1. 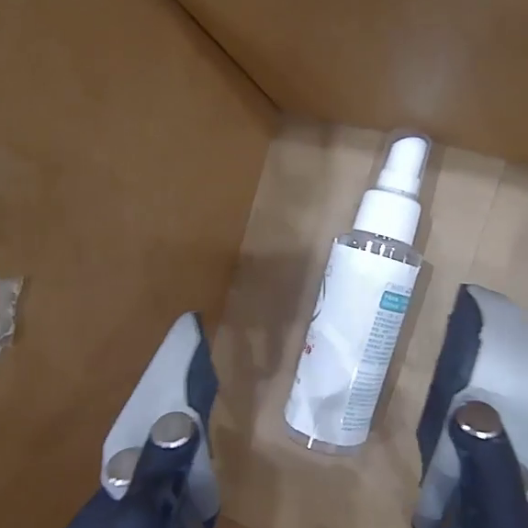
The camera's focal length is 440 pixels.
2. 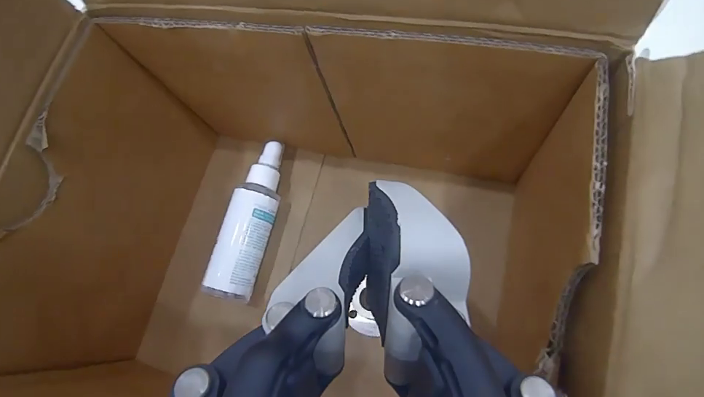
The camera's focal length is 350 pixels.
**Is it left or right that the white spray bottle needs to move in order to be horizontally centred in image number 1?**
left

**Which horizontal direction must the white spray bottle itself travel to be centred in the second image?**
right

